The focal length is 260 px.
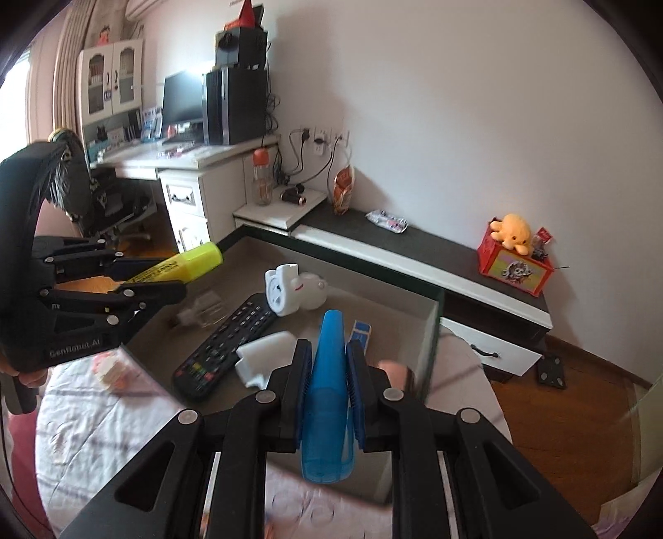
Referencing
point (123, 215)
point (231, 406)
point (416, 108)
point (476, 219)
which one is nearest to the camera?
point (231, 406)

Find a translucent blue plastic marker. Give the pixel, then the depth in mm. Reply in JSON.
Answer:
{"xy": [327, 398], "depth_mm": 83}

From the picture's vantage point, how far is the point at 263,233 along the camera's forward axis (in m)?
0.332

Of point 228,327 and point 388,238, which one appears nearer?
point 228,327

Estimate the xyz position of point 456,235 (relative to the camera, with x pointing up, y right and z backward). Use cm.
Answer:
(23.0, 61.3, -108.7)

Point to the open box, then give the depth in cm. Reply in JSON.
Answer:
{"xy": [435, 332], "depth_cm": 23.2}

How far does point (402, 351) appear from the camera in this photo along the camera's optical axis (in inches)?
10.55

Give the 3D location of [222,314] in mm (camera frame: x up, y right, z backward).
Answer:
(-35, -120, -277)

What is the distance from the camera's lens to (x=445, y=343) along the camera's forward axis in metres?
0.279

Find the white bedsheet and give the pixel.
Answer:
(83, 415)

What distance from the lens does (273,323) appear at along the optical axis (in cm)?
28.1

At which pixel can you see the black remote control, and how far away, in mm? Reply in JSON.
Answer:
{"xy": [226, 344], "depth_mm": 237}

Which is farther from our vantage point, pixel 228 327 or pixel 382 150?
pixel 382 150

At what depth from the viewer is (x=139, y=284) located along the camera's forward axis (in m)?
0.134

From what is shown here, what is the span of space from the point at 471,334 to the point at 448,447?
1015mm

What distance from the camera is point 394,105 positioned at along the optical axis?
858 millimetres

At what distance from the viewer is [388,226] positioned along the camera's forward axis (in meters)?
1.094

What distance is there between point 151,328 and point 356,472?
248mm

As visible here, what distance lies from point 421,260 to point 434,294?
0.718m

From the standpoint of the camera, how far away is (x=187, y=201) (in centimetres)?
90.9

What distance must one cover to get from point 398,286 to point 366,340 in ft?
0.255
